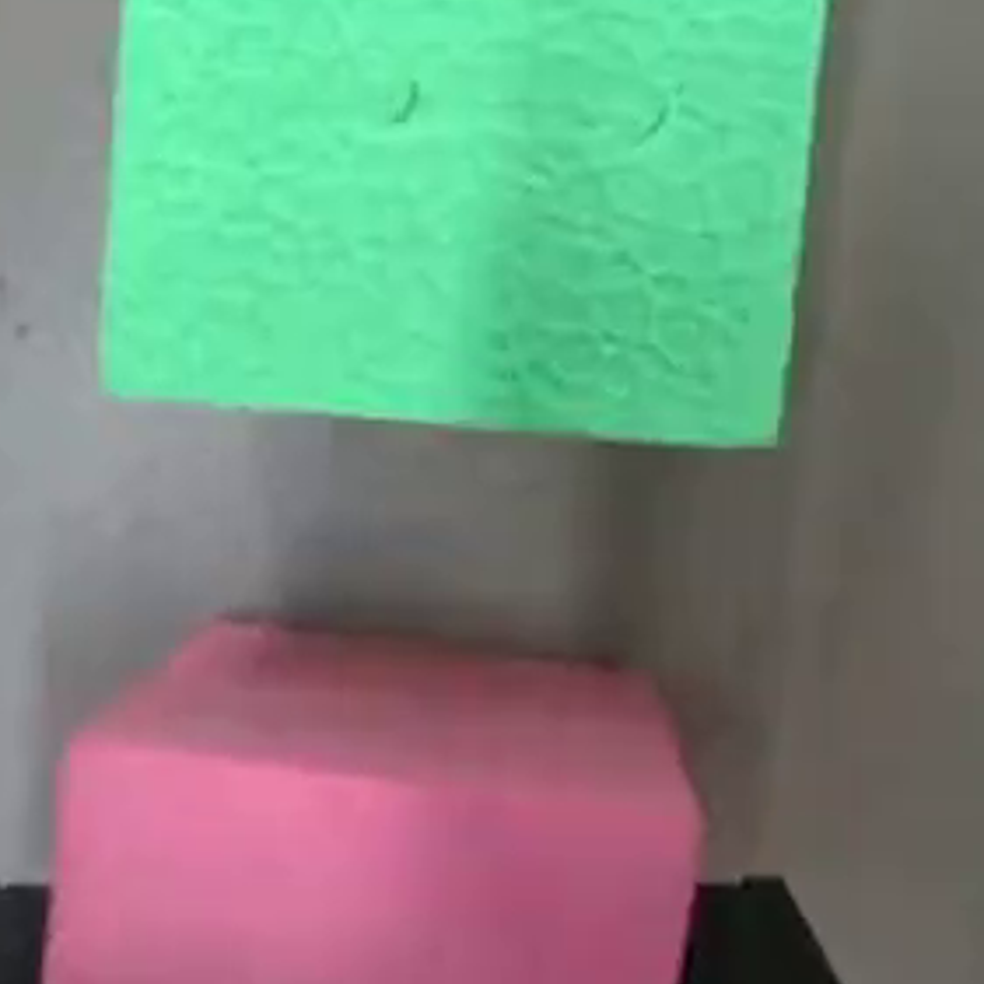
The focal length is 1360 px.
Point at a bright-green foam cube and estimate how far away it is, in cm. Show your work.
Pixel: (474, 82)
Endpoints: (121, 37), (816, 95)
Apparent span = sqrt((816 - 121)^2 + (95 - 37)^2) = 697 px
Physical span ≈ 5.9 cm
Depth = focal length * physical span / apparent span = 1360 * 5.9 / 697 = 11.5 cm
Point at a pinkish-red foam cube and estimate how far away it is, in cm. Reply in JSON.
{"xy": [372, 936], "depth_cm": 12.2}
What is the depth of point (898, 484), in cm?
17.7
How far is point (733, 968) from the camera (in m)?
0.120
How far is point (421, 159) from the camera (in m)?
0.115
